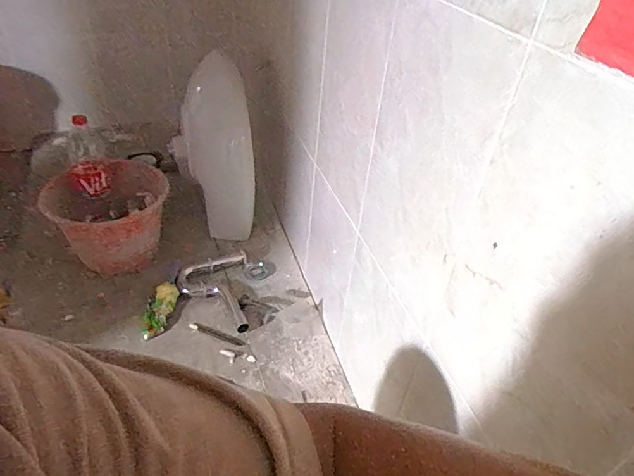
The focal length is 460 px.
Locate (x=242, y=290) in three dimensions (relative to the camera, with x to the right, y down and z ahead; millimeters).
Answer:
(-192, 134, 1176)

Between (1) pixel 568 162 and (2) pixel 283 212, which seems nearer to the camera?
(1) pixel 568 162

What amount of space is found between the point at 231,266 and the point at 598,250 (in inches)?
37.58

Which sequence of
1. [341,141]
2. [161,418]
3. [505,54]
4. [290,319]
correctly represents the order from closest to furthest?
[161,418], [505,54], [341,141], [290,319]

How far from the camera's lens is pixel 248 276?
1.199 meters

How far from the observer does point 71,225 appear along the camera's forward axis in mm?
1067

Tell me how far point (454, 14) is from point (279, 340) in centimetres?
77.9

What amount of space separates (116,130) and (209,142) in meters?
0.448

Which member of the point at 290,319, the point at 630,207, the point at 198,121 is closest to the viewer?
the point at 630,207

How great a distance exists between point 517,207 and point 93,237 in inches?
38.47

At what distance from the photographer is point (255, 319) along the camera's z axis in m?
1.081

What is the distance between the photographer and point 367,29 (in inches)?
27.08

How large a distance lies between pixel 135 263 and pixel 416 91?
857 mm

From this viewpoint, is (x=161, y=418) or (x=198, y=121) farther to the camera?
(x=198, y=121)

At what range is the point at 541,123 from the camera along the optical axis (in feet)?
1.285

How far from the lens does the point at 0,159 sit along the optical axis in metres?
1.381

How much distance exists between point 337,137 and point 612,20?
59.1 cm

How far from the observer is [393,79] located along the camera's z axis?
24.07 inches

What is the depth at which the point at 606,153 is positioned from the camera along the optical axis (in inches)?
13.35

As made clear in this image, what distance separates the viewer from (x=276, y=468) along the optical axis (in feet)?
0.766

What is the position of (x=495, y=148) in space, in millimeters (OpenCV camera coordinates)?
(175, -88, 449)

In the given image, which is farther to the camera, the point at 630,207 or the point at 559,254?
the point at 559,254

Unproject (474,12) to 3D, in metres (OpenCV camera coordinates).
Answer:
(0.156, -0.223, 0.454)
